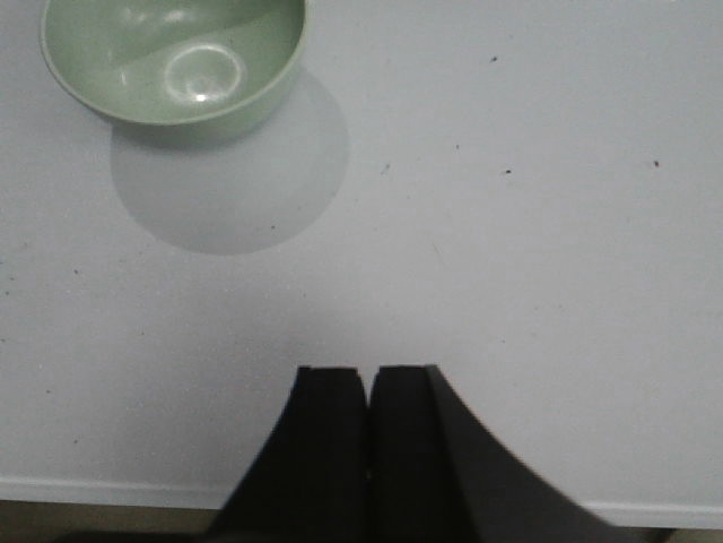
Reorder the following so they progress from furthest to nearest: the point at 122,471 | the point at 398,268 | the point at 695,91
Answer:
1. the point at 695,91
2. the point at 398,268
3. the point at 122,471

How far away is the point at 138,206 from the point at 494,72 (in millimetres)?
228

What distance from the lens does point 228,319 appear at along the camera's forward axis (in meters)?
0.288

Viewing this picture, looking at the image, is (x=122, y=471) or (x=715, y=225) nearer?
(x=122, y=471)

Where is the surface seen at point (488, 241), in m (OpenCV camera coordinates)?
(0.073, -0.009, 0.309)

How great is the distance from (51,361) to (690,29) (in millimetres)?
432

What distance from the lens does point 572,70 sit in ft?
1.159

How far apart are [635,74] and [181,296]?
306 millimetres

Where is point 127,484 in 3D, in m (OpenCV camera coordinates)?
(-0.107, 0.105, 0.260)

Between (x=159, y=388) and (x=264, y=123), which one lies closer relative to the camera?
(x=159, y=388)

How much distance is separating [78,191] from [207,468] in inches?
6.56

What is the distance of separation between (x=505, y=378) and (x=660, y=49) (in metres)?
0.242

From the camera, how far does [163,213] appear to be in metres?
0.308

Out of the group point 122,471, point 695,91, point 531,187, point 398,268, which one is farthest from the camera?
point 695,91

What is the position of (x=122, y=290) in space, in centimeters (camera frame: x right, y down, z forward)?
(-12.3, 1.7, 29.2)

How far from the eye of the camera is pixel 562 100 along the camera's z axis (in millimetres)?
345

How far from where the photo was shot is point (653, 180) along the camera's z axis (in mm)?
326

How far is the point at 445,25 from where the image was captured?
0.363 metres

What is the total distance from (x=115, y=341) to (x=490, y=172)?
0.224m

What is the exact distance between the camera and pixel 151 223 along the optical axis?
306 millimetres

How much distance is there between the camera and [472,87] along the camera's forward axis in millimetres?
345

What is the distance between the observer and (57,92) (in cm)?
33.4

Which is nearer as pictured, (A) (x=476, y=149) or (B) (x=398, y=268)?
(B) (x=398, y=268)
